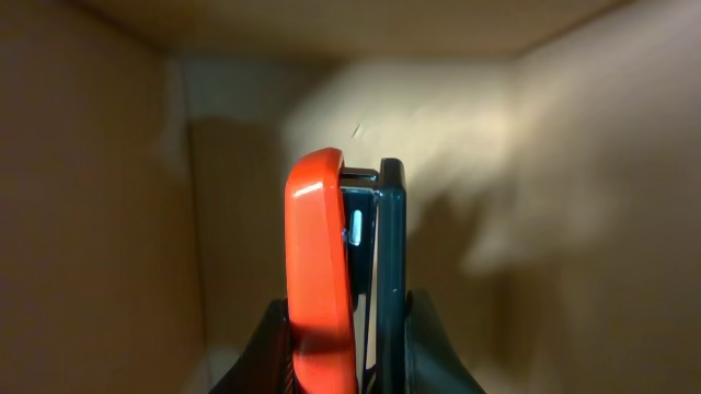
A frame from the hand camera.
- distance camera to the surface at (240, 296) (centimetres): 15
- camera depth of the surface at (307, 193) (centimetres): 7
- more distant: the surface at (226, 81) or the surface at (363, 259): surface at (226, 81)
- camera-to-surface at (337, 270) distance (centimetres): 7
